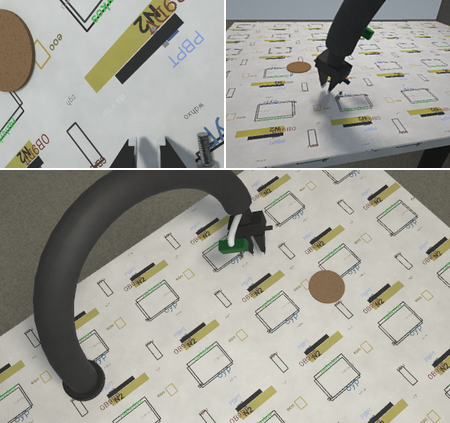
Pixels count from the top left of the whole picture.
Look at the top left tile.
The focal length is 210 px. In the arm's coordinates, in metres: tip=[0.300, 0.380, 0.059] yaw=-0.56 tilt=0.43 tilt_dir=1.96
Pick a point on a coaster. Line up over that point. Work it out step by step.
Coaster: at (11, 51)
Spot straight below the gripper: (150, 139)
Offset right in the picture ≈ -0.146 m
Offset up in the picture ≈ 0.077 m
Picture right, in the arm's axes = (cos(yaw), sin(yaw)) = (cos(-0.56), sin(-0.56)) = (0.847, -0.531)
Picture up, in the arm's axes = (-sin(yaw), cos(yaw)) = (0.531, 0.847)
Move = offset right × picture right + offset up × picture up = -0.146 × (0.847, -0.531) + 0.077 × (0.531, 0.847) = (-0.083, 0.143) m
Target = tip + move = (0.300, 0.380) + (-0.083, 0.143) = (0.217, 0.523) m
Distance to move = √((-0.083)² + 0.143²) = 0.165 m
Already lined up (within 0.02 m)? 0.165 ≥ 0.02, so no
